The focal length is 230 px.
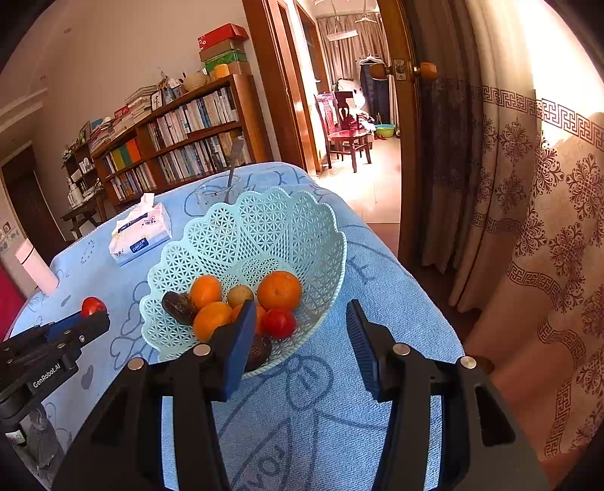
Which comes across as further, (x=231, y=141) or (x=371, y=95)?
(x=371, y=95)

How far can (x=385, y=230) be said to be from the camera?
158.4 cm

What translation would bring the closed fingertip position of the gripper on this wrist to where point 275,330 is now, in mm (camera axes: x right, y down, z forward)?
(-19, 26, 38)

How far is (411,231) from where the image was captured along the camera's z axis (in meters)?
0.671

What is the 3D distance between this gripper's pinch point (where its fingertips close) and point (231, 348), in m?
0.057

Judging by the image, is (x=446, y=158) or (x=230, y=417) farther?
(x=446, y=158)

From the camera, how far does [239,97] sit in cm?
93.8

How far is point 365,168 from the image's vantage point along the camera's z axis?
2.552m

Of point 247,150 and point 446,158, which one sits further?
point 247,150

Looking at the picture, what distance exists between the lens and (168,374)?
0.212 ft

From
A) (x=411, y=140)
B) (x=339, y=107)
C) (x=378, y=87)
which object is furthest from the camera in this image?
(x=378, y=87)

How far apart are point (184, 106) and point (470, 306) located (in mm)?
1798

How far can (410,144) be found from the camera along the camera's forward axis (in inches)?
19.93

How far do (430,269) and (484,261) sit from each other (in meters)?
0.418

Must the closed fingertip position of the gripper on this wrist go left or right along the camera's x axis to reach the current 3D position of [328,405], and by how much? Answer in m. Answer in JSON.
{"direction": "right", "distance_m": 0.020}

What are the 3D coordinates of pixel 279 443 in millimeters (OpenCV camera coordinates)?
(-14, 141, 123)

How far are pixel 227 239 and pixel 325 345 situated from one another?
182 millimetres

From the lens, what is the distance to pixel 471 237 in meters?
0.655

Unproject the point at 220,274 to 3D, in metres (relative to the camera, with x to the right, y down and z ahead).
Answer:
(-0.096, 0.032, 0.273)

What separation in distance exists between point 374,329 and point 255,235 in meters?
0.217

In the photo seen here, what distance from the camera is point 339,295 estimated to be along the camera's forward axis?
0.203 metres

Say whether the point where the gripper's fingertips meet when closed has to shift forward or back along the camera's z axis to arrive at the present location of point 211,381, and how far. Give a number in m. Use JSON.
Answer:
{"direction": "back", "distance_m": 0.065}

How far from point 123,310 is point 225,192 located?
229 millimetres

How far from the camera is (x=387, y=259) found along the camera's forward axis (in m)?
0.209

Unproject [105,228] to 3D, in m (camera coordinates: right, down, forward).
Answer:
(-0.498, -0.048, 0.443)

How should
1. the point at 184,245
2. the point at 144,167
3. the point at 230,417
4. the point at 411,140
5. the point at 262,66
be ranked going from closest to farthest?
1. the point at 230,417
2. the point at 184,245
3. the point at 411,140
4. the point at 262,66
5. the point at 144,167

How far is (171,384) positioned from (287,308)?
0.135 m
